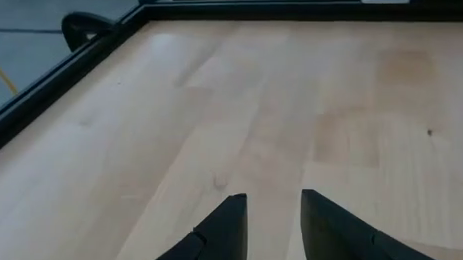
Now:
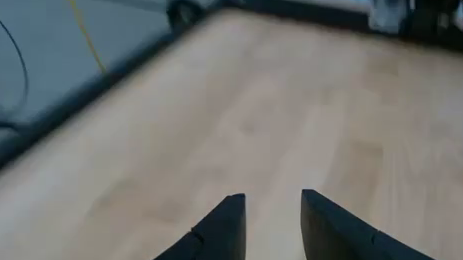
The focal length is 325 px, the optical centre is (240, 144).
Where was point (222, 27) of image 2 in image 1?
[147, 45]
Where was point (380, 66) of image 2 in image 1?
[405, 62]
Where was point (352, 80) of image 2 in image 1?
[368, 98]
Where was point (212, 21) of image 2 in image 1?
[132, 39]
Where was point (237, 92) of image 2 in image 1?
[165, 164]
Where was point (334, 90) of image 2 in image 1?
[342, 124]
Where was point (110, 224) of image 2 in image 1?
out of view
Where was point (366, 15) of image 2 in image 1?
out of view
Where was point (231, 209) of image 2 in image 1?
on the gripper
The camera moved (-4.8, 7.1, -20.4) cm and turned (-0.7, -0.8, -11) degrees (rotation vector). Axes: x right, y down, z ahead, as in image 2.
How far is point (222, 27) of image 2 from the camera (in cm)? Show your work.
Same point in image 1: (147, 45)
Lens distortion: small
Corrected for the turn = (147, 45) rotated by (0.7, 0.8, 11) degrees = (172, 25)
Disparity in x = 172 - 222 = -50 px
Pixels from centre = 172 - 240 = -68 px
Depth = (focal length * move right - pixels from centre * move ahead) / disparity = (325 * (-4.8) - (-68) * (-20.4)) / (-50) = (-1560 - 1387.2) / (-50) = -2947.2 / (-50) = 58.9 cm
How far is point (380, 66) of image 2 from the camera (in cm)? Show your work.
Same point in image 1: (405, 62)
Lens distortion: small
Corrected for the turn = (405, 62) rotated by (0.7, 0.8, 11) degrees = (424, 91)
Disparity in x = 424 - 380 = 44 px
Pixels from centre = 424 - 240 = 184 px
Depth = (focal length * move right - pixels from centre * move ahead) / disparity = (325 * (-4.8) - 184 * (-20.4)) / 44 = (-1560 - (-3753.6)) / 44 = 2193.6 / 44 = 49.9 cm
